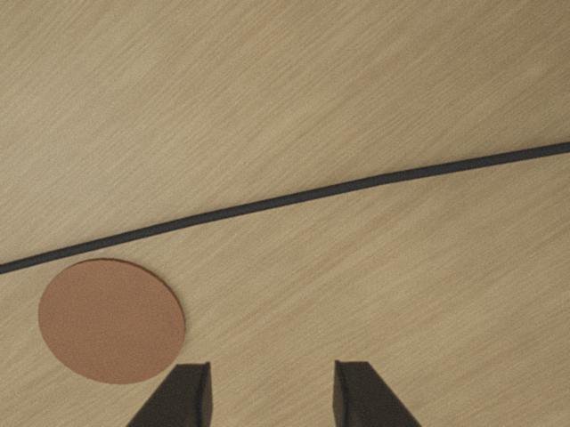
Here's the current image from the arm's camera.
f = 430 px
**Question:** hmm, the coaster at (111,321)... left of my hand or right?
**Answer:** The coaster is positioned to the gripper's left.

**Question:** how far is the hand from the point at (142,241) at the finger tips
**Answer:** The gap from the gripper tips to the point at (142,241) is around 18.1 cm.

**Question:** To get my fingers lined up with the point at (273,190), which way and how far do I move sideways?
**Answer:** The lateral move that lines the hand up with the point at (273,190) is 0.1 cm to the right.

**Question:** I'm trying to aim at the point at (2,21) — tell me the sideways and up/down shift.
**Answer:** The end effector points straight at the point at (2,21) after shifting 14.1 cm to the left and 10.0 cm up.

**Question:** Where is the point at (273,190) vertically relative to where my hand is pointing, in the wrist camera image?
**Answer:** Viewed through the wrist-mounted camera, the point at (273,190) is displaced vertically from the gripper's boresight by 0.7 cm up.

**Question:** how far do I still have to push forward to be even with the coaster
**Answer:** The forward distance from the fingertips along the gripper's pointing direction to the coaster is 15.7 cm.

